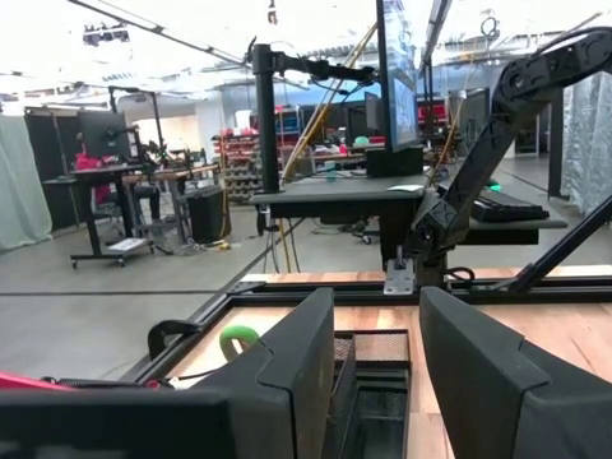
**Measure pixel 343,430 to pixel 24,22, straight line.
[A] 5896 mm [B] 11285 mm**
A

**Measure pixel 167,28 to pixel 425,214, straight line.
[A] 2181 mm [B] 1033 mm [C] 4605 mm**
C

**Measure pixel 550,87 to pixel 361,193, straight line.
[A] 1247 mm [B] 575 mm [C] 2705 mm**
B

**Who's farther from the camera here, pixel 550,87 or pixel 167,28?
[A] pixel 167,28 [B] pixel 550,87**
A

